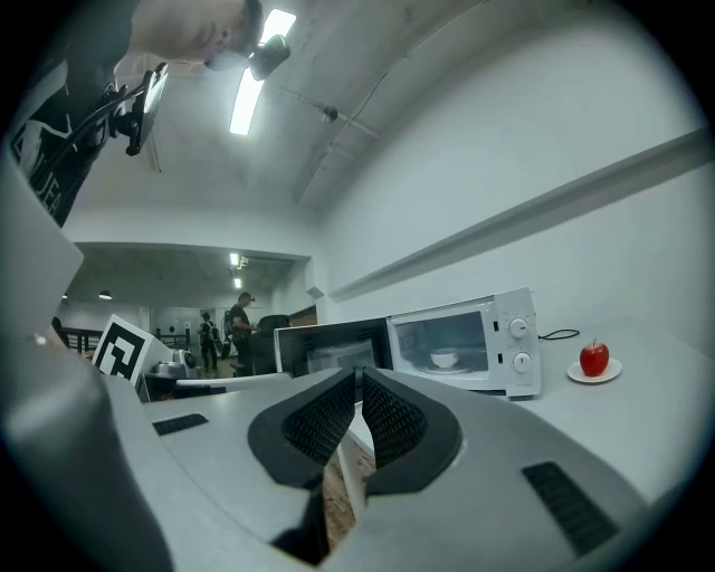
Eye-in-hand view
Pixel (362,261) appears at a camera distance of 188.3 cm.
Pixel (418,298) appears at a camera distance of 144.7 cm.
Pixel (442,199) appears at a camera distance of 113.0 cm.
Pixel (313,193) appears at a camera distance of 259.5 cm.
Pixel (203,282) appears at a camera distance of 352.9 cm.
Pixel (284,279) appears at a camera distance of 418.9 cm.
